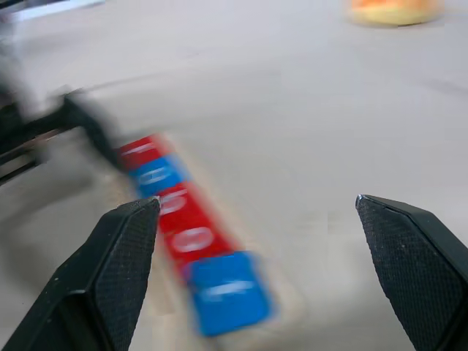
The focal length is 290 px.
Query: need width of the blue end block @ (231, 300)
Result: 33 millimeters
